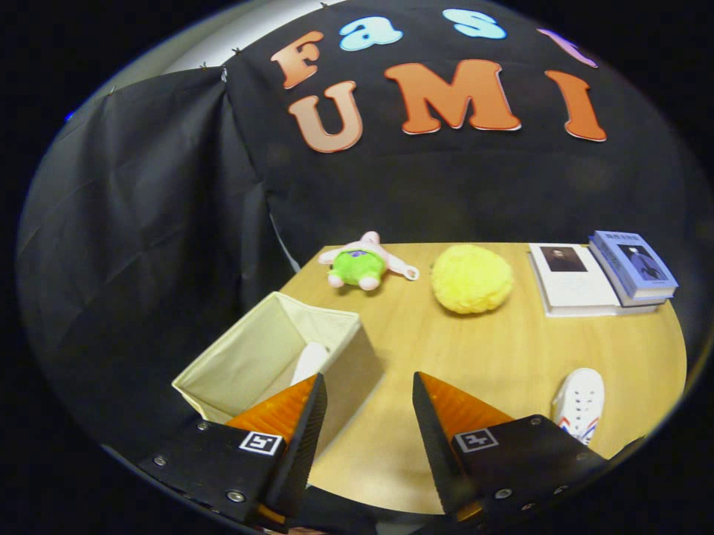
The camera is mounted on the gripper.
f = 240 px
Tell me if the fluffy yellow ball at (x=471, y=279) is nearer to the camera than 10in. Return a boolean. false
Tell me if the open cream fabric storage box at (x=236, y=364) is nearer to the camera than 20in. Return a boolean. true
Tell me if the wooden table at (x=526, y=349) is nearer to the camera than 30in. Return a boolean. true
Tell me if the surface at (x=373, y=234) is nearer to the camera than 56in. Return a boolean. true
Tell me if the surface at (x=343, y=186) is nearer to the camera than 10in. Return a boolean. false
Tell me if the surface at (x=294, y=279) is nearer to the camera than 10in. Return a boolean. false
